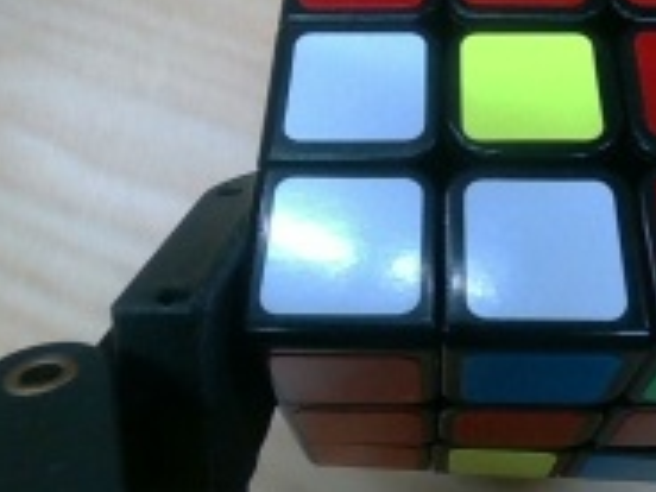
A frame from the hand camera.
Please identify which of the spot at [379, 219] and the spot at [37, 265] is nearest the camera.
the spot at [379, 219]
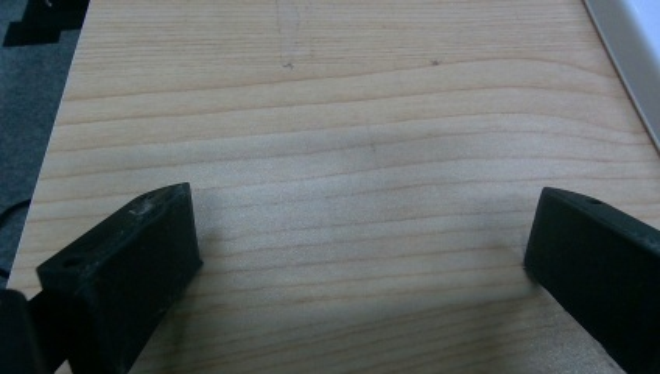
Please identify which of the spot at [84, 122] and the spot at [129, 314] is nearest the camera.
the spot at [129, 314]
